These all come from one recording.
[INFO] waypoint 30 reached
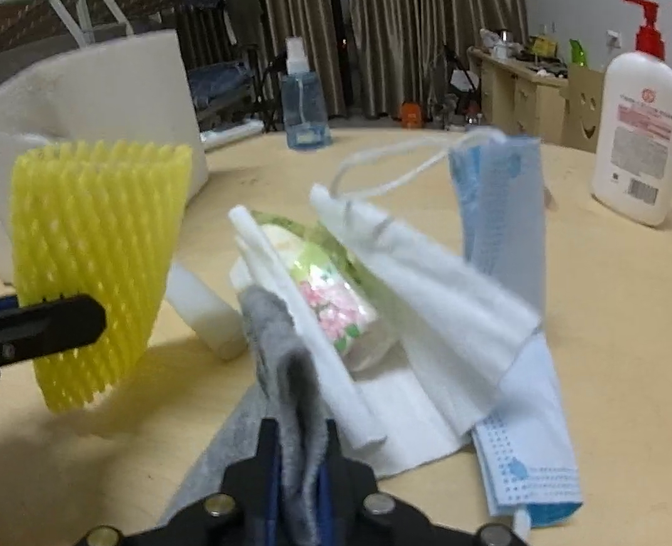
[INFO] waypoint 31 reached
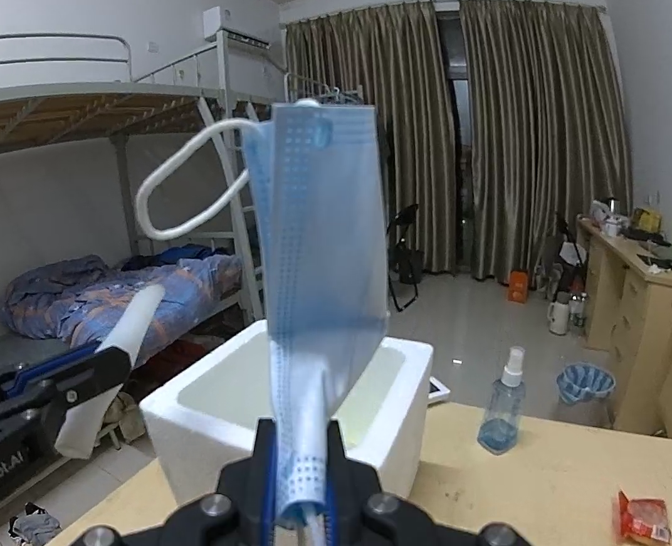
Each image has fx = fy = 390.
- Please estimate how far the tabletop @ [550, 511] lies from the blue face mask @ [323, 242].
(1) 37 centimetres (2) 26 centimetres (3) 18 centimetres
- 1
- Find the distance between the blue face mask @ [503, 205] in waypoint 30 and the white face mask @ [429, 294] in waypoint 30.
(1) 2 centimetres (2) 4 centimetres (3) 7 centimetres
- 2
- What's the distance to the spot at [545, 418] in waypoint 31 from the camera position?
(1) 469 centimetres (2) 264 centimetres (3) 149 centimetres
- 3
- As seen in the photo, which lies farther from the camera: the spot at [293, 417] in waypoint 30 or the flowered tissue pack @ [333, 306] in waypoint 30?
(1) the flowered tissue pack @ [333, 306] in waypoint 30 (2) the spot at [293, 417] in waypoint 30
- 1
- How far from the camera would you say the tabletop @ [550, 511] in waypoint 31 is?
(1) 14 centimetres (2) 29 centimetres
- 2
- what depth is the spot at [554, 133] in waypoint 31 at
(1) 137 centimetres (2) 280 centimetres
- 2
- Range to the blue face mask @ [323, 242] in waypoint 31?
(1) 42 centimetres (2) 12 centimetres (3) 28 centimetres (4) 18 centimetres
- 2
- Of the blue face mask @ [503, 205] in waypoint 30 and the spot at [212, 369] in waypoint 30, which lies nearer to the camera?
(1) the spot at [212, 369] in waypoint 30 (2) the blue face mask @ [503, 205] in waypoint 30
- 2
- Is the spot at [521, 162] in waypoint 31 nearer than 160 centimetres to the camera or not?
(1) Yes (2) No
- 2
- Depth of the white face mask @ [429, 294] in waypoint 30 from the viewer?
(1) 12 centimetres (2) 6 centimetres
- 1
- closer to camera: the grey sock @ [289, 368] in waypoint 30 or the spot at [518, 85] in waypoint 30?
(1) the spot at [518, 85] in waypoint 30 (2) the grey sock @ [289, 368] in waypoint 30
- 2
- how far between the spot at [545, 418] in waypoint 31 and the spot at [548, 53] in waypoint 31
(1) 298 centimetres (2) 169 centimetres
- 1
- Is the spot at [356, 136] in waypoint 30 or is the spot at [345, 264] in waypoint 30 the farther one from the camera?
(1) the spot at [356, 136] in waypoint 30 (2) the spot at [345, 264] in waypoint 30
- 1
